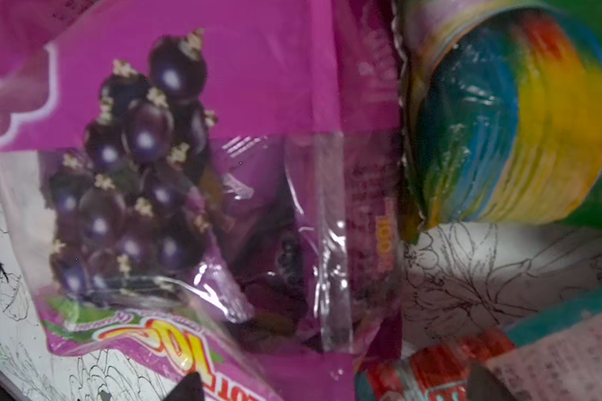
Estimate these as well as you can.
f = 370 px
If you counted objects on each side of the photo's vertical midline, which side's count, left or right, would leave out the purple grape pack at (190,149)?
right
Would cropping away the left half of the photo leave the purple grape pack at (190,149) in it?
no
